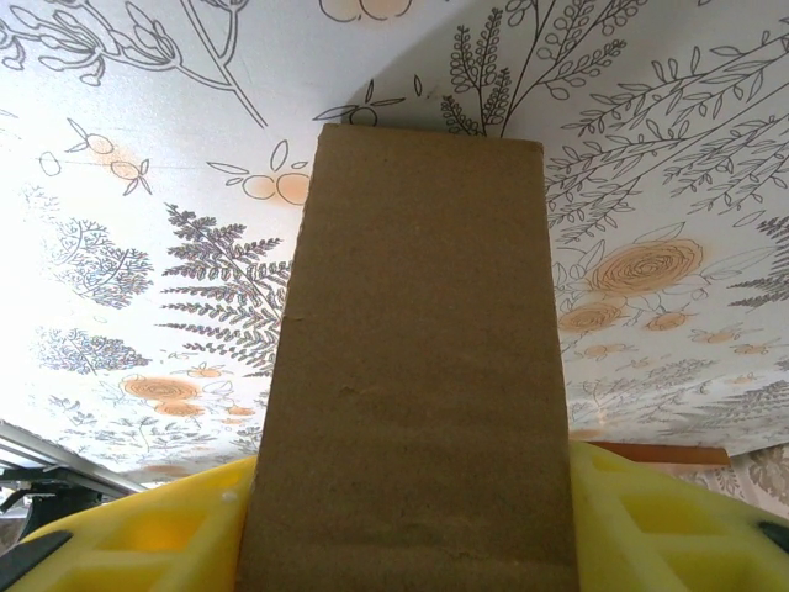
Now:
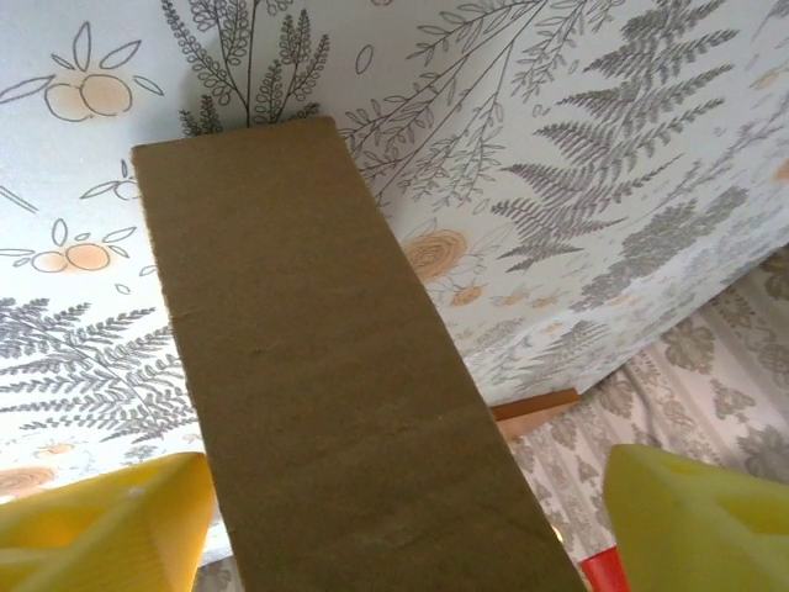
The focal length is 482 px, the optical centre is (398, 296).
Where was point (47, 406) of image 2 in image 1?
[211, 332]
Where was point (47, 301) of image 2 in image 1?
[243, 229]
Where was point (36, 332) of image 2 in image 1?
[224, 258]
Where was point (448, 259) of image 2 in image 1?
[670, 275]
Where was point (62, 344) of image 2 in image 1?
[242, 276]
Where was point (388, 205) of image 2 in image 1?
[639, 195]
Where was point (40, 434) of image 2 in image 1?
[197, 355]
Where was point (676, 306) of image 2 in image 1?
out of view
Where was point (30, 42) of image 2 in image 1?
out of view
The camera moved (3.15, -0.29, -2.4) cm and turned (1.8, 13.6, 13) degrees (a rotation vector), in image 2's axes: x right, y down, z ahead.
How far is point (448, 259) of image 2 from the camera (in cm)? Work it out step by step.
Same point in image 1: (670, 275)
Lens distortion: small
Without the rotation = (670, 275) rotated by (-1.8, -13.6, -13) degrees = (527, 249)
Shift in x = 527 - 448 = 79 px
Pixels from centre = 527 - 398 = 129 px
Depth = (focal length × move right - pixels from centre × move ahead) / shift = (482 × 3.15 - 129 × (-2.4)) / 79 = (1518.3 - (-309.6)) / 79 = 1827.9 / 79 = 23.1 cm
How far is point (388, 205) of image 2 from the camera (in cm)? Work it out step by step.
Same point in image 1: (639, 195)
Lens distortion: small
Without the rotation = (639, 195) rotated by (-1.8, -13.6, -13) degrees = (485, 183)
Shift in x = 485 - 388 = 97 px
Pixels from centre = 485 - 398 = 87 px
Depth = (focal length × move right - pixels from centre × move ahead) / shift = (482 × 3.15 - 87 × (-2.4)) / 97 = (1518.3 - (-208.8)) / 97 = 1727.1 / 97 = 17.8 cm
